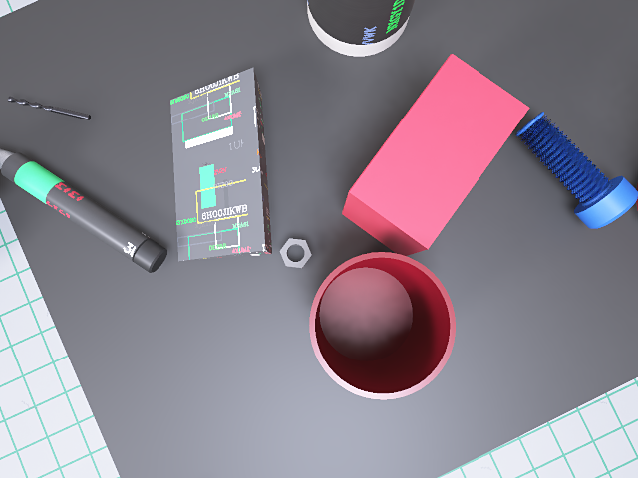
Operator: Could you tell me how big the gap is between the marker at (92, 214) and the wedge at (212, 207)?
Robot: Roughly 0.6 cm.
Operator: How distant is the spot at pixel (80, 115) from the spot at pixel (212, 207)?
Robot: Roughly 10.2 cm.
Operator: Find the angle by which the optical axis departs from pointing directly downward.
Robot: Roughly 5 deg.
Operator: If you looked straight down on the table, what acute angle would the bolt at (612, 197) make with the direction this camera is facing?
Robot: Roughly 41 deg.
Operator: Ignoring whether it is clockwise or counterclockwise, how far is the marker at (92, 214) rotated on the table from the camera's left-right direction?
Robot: Roughly 33 deg.
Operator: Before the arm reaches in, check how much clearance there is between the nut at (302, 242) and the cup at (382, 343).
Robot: Roughly 1.6 cm.
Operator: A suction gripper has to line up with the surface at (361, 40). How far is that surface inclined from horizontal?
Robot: Roughly 90 deg.
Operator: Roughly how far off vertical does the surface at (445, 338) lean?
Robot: Roughly 2 deg.
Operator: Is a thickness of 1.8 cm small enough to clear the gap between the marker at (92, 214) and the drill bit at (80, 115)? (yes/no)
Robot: Yes.
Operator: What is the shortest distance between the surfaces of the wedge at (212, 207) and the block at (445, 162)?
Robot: Roughly 4.3 cm.
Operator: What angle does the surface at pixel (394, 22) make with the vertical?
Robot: Roughly 0 deg.
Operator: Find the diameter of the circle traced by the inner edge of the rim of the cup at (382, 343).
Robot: Roughly 5.7 cm.
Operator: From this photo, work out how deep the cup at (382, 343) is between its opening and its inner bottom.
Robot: Roughly 7.5 cm.
